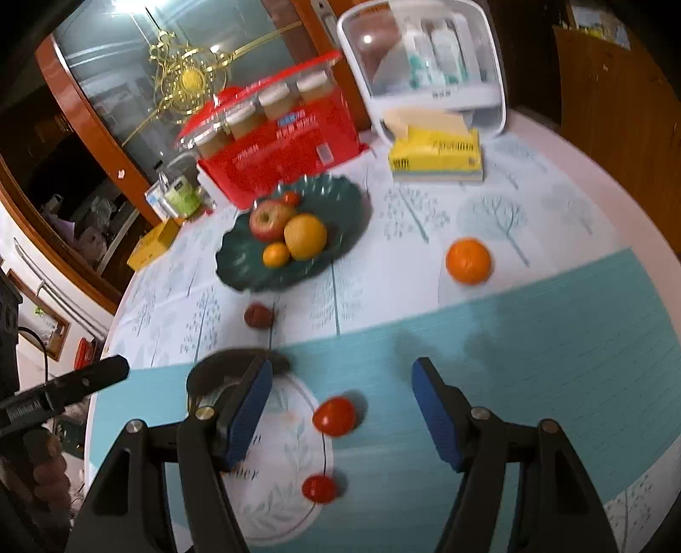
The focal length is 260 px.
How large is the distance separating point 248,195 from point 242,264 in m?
0.174

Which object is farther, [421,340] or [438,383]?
[421,340]

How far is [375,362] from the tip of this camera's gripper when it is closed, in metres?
0.102

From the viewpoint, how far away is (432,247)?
27.2 centimetres

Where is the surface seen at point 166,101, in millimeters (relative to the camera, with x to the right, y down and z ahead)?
(-451, -492, 415)

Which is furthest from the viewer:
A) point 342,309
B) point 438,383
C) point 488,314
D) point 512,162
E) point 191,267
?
point 191,267

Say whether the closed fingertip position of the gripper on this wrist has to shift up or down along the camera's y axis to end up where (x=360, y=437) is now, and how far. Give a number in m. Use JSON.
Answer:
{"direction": "down", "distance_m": 0.081}

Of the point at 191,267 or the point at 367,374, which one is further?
the point at 191,267

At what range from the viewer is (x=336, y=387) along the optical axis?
8.76 inches

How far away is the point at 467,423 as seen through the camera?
0.069 m

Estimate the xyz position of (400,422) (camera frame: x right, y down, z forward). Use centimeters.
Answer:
(4.7, 10.3, 18.6)

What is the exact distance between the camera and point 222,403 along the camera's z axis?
8.3cm

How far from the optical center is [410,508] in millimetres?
141

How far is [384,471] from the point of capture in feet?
0.544

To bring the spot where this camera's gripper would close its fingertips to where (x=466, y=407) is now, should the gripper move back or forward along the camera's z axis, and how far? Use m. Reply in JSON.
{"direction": "back", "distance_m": 0.052}

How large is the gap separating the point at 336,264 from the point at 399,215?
0.105 meters

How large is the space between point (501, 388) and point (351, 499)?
0.488 ft

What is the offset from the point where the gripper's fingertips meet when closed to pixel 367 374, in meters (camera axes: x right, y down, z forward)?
(0.022, 0.035, 0.091)

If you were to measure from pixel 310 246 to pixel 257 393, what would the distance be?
22.6 cm

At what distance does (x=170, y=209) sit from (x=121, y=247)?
1029 mm

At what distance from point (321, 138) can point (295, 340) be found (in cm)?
35.0

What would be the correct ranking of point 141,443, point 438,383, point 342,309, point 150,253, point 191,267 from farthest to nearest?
point 150,253 > point 191,267 > point 342,309 > point 438,383 > point 141,443

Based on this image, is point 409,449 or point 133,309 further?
point 133,309

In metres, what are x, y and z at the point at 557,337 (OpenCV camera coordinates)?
(0.189, 0.039, 0.167)

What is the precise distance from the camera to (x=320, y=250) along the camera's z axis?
310mm

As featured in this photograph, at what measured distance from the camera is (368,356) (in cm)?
23.0

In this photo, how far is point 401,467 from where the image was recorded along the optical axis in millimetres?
164
